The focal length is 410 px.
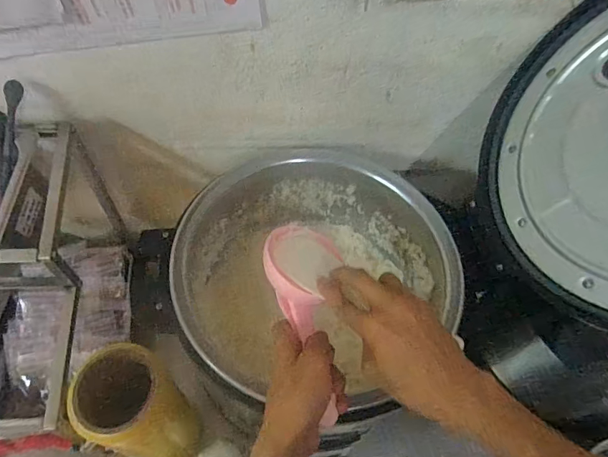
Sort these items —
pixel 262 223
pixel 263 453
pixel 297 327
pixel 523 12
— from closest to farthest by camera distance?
pixel 263 453, pixel 297 327, pixel 523 12, pixel 262 223

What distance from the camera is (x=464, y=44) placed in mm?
500

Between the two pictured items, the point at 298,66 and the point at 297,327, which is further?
the point at 298,66

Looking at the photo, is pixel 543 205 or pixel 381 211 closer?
pixel 543 205

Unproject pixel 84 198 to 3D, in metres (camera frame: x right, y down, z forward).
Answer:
(-0.411, -0.057, 0.731)

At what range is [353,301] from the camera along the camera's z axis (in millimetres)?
390

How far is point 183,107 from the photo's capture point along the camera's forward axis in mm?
564

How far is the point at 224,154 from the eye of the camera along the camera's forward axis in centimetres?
63.8

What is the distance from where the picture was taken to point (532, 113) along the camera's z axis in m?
0.510

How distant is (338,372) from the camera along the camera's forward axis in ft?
1.295

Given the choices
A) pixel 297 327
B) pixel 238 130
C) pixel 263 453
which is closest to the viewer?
pixel 263 453

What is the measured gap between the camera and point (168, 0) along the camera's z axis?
1.386 ft

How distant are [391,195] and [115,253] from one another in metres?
0.489

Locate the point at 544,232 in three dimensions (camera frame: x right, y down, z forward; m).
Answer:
(0.266, 0.004, 0.475)

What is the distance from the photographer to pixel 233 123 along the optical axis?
0.588 metres

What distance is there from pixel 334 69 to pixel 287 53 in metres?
0.064

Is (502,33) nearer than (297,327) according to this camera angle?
No

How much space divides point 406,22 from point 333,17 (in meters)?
0.084

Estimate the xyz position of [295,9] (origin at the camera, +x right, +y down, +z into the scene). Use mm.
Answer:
(-10, -245, 449)

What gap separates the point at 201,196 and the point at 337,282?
9.35 inches

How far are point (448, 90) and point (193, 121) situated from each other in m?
0.359

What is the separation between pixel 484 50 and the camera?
0.507 metres

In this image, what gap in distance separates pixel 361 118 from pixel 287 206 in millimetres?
188
